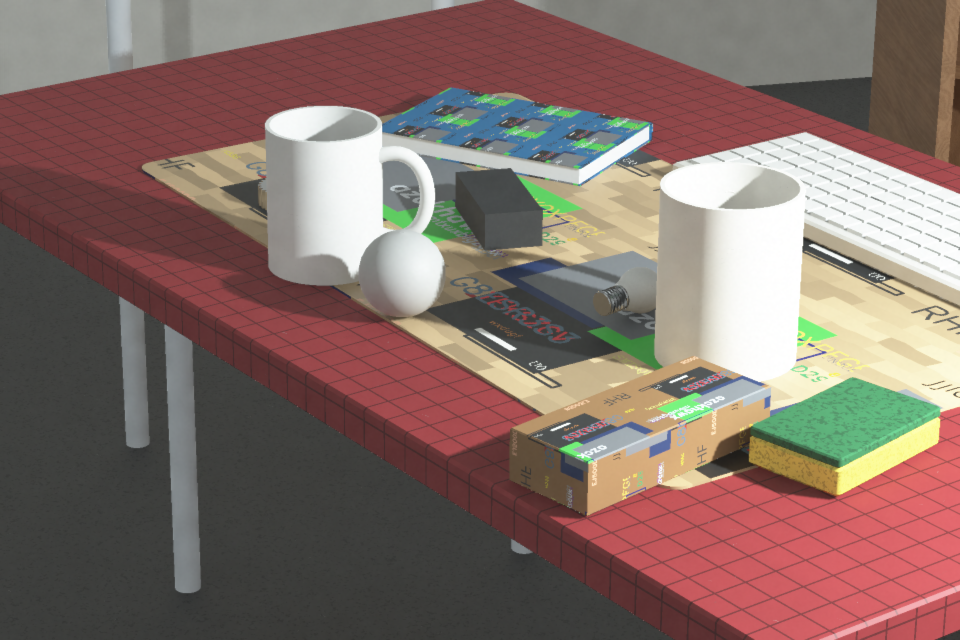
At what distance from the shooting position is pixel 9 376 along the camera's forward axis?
348.2 centimetres

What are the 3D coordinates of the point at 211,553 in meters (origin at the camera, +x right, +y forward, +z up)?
(-0.300, 3.034, -0.261)

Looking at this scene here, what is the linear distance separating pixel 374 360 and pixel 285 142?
175 mm

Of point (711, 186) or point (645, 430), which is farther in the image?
point (711, 186)

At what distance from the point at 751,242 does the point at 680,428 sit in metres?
0.155

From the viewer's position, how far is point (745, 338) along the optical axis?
5.455ft

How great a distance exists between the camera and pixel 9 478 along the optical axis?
3.207m

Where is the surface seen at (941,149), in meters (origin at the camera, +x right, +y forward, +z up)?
(0.454, 2.674, 0.168)

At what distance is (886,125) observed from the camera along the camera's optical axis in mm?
2873

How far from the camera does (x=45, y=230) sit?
194.6 cm

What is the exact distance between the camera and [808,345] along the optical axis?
1.730 m

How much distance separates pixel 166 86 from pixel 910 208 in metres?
0.650

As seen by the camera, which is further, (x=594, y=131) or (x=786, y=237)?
(x=594, y=131)

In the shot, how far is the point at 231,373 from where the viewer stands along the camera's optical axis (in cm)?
349.6

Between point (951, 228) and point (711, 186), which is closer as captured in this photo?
point (711, 186)

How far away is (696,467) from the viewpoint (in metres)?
1.561

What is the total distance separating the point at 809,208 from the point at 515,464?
0.461 meters
